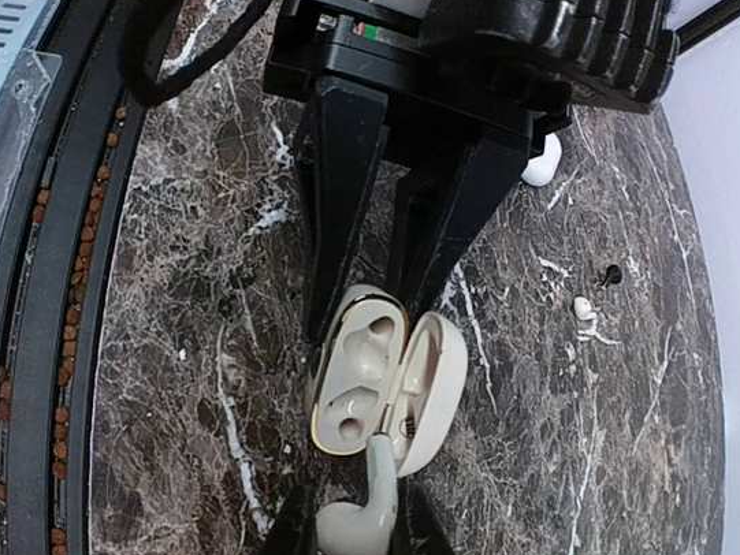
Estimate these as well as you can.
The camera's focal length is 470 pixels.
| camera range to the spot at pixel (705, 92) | 0.601 m |
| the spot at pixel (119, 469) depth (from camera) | 0.183 m |
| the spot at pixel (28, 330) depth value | 0.177 m |
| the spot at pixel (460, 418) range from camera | 0.283 m |
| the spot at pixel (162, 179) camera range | 0.229 m |
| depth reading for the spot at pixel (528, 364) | 0.325 m |
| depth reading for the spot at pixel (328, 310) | 0.140 m |
